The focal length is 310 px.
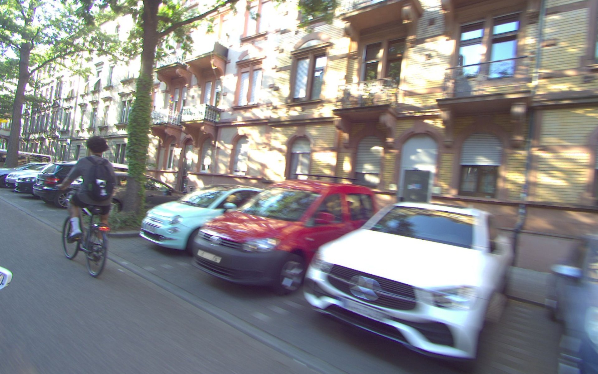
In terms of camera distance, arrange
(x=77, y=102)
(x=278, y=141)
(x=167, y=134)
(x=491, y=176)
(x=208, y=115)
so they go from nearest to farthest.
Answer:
(x=491, y=176)
(x=278, y=141)
(x=208, y=115)
(x=167, y=134)
(x=77, y=102)

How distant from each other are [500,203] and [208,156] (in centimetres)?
1497

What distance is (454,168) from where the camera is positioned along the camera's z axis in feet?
32.9

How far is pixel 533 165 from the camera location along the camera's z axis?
8699 millimetres

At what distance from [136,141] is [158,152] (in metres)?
14.2

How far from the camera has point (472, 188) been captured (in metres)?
10.2

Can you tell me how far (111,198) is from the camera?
4.45 meters

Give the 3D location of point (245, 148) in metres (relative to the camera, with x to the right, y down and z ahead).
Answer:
(-2.92, -2.40, 16.32)

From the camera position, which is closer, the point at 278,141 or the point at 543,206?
the point at 543,206

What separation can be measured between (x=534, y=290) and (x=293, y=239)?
518 centimetres

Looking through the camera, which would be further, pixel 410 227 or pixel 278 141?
pixel 278 141

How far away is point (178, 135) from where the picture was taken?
19.9 meters

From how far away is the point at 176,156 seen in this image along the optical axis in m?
20.2

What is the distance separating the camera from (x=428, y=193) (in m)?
10.7

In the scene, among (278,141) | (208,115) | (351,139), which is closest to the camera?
(351,139)

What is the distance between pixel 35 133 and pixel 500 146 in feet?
175

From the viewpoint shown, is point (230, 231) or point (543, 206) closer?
point (230, 231)

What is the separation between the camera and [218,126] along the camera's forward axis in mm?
17293

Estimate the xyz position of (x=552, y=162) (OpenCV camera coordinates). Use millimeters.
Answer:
(6955, -869, 8467)

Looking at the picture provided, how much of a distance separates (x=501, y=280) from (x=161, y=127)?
792 inches

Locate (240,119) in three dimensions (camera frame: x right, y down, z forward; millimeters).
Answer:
(-3155, -3876, 16310)

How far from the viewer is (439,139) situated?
1041cm

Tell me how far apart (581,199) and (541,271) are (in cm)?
207
